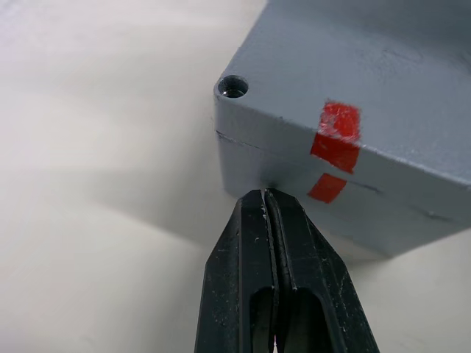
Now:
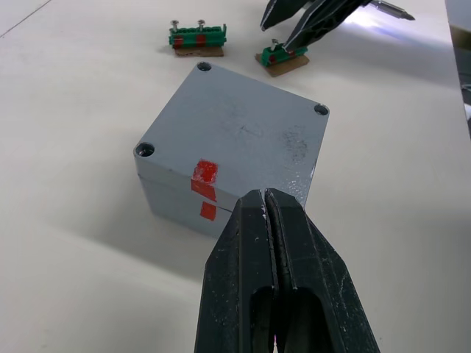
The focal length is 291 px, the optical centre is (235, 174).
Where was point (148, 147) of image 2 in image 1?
[237, 84]
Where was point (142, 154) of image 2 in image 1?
[228, 94]
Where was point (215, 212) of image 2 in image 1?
[340, 190]
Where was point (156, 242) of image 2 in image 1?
hidden
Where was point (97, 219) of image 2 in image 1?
[158, 198]
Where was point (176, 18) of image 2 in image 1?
out of view
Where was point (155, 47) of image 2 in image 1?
out of view
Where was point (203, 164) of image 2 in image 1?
[334, 108]
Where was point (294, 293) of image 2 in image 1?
on the gripper
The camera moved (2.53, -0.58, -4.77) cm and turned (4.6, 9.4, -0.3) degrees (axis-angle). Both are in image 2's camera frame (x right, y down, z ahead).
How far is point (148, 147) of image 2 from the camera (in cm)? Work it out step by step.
Match in image 1: (237, 84)
Lens distortion: small
Corrected for the turn = (237, 84) rotated by (-4.6, -9.4, 0.3) degrees = (190, 108)
Shift in x = 190 - 148 = 42 px
Pixels from centre = 190 - 235 = -45 px
Depth = (focal length · move right - pixels from centre · move ahead) / shift = (291 · 2.53 - (-45) · (-4.77)) / 42 = (736.23 - 214.65) / 42 = 521.58 / 42 = 12.4 cm
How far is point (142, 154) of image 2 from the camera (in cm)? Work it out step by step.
Match in image 1: (228, 94)
Lens distortion: small
Corrected for the turn = (228, 94) rotated by (-4.6, -9.4, 0.3) degrees = (181, 117)
Shift in x = 181 - 142 = 39 px
Pixels from centre = 181 - 235 = -54 px
Depth = (focal length · move right - pixels from centre · move ahead) / shift = (291 · 2.53 - (-54) · (-4.77)) / 39 = (736.23 - 257.58) / 39 = 478.65 / 39 = 12.3 cm
